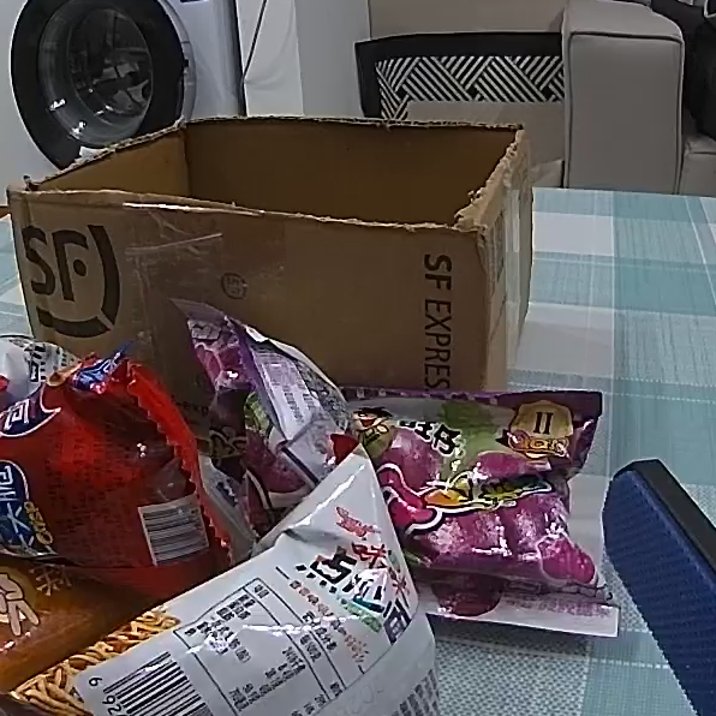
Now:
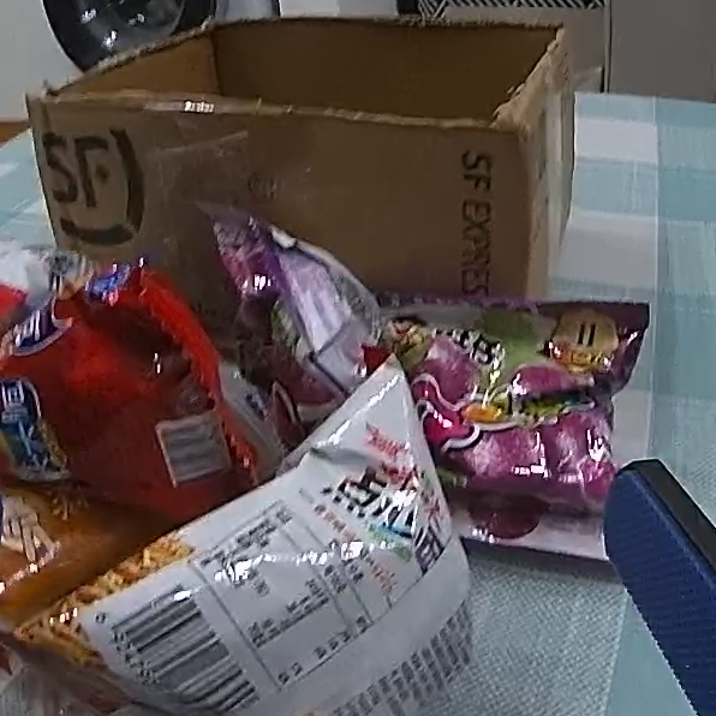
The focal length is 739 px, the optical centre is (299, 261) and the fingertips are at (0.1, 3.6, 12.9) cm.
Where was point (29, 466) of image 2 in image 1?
[15, 545]
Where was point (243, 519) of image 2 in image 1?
[223, 594]
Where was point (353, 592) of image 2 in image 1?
[327, 660]
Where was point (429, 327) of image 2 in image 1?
[393, 418]
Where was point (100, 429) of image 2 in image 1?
[85, 512]
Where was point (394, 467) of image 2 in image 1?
[363, 546]
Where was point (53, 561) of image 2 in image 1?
[37, 635]
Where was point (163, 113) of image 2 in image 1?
[141, 211]
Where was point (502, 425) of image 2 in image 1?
[464, 509]
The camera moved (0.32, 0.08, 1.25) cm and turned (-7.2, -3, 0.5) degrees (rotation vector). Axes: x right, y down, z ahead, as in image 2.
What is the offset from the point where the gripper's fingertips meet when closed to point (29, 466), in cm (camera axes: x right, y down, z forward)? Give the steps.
In image 1: (15, 545)
Lens distortion: too large to triangulate
Depth by eye: about 17.2 cm
Right of the camera: about -6.8 cm
Down from the camera: about 5.2 cm
Offset = (right, down, depth) - fingertips = (-6.8, 5.2, 17.2) - (0.1, 3.6, 12.9) = (-6.9, 1.6, 4.3) cm
Would closing now pinch that exact spot? no
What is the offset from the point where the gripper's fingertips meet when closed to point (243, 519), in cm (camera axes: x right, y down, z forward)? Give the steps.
In image 1: (223, 594)
Lens distortion: too large to triangulate
Depth by eye: about 12.6 cm
Right of the camera: about -1.0 cm
Down from the camera: about 4.6 cm
Offset = (right, down, depth) - fingertips = (-1.0, 4.6, 12.6) - (0.1, 3.6, 12.9) = (-1.1, 1.0, -0.3) cm
Would closing now pinch that exact spot? yes
